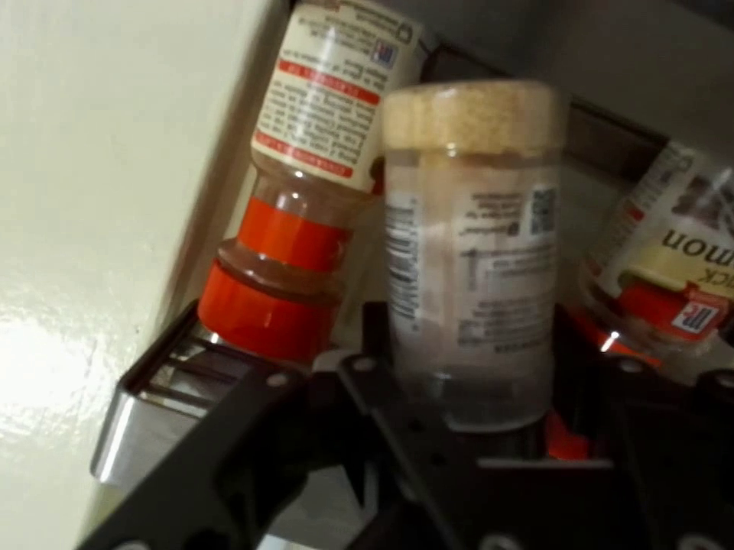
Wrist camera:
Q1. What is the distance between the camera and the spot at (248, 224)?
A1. 6.6 inches

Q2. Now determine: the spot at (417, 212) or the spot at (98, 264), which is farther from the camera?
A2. The spot at (98, 264)

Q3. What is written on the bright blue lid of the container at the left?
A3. The lid is red-orange, not blue.

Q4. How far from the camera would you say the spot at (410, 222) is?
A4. 5.0 inches

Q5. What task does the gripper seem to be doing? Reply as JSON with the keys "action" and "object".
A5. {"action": "picking up or placing", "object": "spice bottle"}

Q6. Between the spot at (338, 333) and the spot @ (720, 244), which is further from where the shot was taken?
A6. The spot at (338, 333)

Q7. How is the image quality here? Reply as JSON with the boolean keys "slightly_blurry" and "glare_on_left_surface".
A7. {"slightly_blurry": true, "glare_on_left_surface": true}

